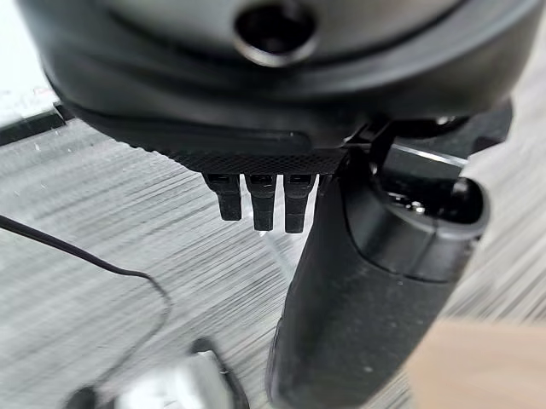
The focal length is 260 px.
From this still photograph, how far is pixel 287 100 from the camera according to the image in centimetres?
4.7

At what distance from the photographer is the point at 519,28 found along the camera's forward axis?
40 millimetres

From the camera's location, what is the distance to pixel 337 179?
0.065m

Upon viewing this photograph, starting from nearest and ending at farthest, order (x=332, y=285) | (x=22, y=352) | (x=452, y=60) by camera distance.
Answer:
(x=452, y=60) → (x=332, y=285) → (x=22, y=352)

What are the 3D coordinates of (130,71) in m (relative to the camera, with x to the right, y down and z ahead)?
(-0.026, -0.024, 0.044)

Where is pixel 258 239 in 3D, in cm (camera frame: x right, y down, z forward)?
(-6.7, 6.1, 62.4)

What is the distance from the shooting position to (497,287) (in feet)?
2.536

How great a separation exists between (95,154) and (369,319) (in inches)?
27.05

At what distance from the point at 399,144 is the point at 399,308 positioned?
39 millimetres

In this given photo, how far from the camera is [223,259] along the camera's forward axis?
23.53 inches

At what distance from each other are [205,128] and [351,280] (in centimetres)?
4.8

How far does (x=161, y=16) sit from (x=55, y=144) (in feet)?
2.337

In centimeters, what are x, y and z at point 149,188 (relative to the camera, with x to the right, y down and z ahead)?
(-30.5, -5.9, 58.2)

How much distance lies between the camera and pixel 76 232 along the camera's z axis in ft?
1.787

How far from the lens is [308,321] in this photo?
0.244 ft

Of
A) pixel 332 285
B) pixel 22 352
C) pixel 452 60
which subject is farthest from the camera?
pixel 22 352

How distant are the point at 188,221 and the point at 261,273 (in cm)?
20.9

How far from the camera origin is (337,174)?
0.216 feet

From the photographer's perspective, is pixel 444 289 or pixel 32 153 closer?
pixel 444 289

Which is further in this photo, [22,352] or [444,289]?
[22,352]

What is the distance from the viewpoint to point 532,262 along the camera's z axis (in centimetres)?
81.9

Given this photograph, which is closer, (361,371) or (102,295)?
(361,371)

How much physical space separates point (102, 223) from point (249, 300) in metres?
0.361
